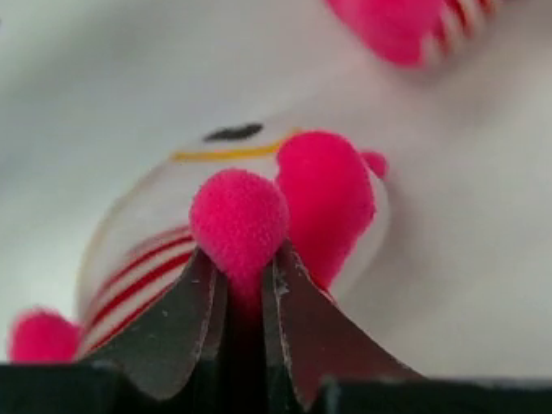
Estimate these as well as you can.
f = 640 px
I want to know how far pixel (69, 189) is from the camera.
336 mm

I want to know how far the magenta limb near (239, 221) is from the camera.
119 mm

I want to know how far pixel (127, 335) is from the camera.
88 mm

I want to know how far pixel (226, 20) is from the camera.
343 mm

